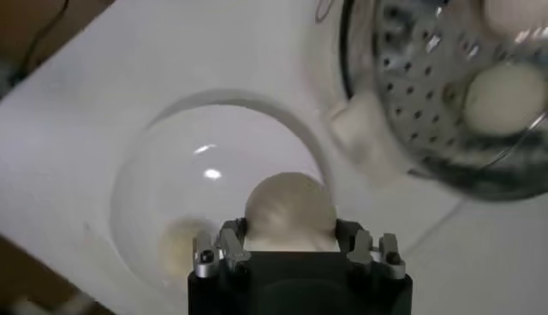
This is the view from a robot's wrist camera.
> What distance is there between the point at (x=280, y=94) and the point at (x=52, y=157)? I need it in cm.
30.3
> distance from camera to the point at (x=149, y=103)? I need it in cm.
36.5
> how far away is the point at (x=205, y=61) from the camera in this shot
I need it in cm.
36.8
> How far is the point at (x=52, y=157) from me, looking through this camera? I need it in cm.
35.5
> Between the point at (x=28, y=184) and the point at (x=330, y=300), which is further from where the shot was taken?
point at (x=28, y=184)
